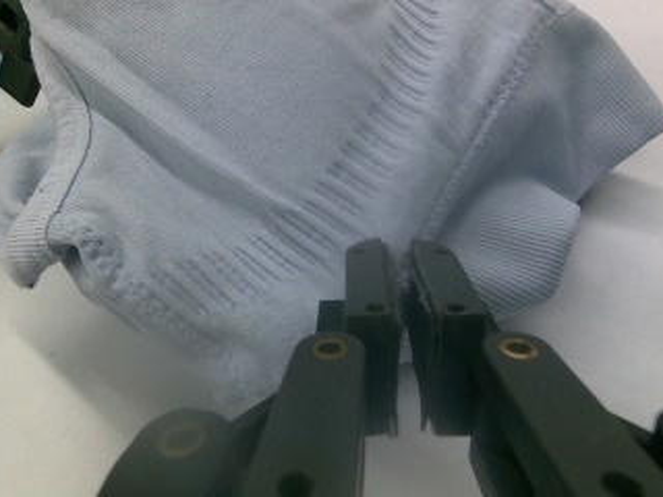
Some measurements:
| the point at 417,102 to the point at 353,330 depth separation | 0.05 m. |
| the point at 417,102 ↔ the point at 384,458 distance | 0.10 m. |
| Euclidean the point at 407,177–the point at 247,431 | 0.09 m. |
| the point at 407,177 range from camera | 0.13 m. |
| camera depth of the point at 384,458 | 0.13 m. |
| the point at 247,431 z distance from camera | 0.06 m. |
